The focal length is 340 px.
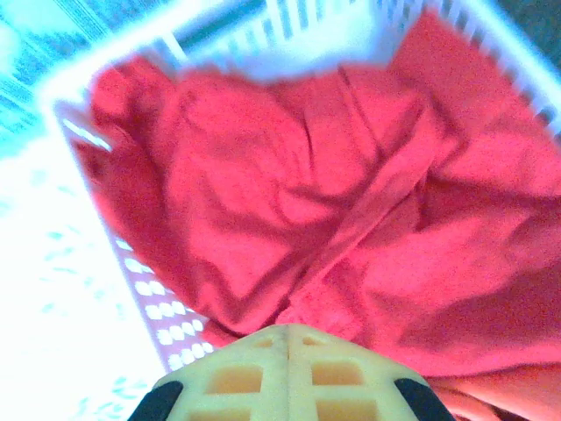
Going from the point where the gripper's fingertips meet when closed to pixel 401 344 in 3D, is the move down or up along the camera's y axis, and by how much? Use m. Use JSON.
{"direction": "down", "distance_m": 0.026}

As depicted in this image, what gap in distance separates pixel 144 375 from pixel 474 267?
0.23 m

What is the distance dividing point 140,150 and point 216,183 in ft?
0.19

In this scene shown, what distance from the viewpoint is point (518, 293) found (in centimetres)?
14.8

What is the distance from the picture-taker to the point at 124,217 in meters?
0.20

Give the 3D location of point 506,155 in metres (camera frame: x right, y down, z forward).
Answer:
(0.119, -0.029, 0.180)

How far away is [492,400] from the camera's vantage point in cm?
14.0

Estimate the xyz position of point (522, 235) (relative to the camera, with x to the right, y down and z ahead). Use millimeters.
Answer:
(113, 12, 159)

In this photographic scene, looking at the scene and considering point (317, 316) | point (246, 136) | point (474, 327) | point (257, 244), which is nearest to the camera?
point (474, 327)

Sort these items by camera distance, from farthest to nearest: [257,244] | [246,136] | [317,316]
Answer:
[246,136] → [257,244] → [317,316]

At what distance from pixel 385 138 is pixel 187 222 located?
0.14 metres

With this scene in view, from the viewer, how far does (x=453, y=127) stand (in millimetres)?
196

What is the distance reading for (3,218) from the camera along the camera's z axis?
11.53 inches

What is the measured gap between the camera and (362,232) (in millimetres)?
185

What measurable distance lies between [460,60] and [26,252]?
1.153 ft

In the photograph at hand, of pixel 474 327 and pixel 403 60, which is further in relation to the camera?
pixel 403 60

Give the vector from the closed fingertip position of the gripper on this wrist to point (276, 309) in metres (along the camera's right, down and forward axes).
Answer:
(-0.005, 0.019, 0.097)

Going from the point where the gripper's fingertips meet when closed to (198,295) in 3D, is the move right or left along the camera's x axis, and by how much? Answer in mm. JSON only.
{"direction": "left", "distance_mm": 53}

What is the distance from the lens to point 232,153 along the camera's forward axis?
23.9cm

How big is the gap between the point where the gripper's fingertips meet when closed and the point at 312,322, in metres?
0.09

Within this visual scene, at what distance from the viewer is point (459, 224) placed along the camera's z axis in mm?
167

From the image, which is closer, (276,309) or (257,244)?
(276,309)

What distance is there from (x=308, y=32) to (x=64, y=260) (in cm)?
27.1

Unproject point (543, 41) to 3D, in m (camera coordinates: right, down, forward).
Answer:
(0.156, -0.101, 0.203)

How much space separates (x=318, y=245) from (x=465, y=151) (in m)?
0.10

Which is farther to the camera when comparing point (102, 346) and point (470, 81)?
point (102, 346)

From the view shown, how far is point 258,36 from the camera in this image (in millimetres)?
255
